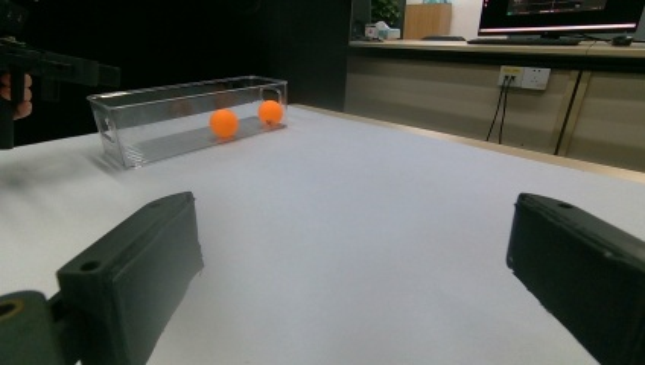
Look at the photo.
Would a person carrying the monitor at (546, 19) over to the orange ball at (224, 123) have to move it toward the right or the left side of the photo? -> left
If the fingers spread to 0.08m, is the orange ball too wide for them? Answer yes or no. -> no
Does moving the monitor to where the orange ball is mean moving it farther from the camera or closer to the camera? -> closer
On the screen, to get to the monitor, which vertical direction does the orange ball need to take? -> up
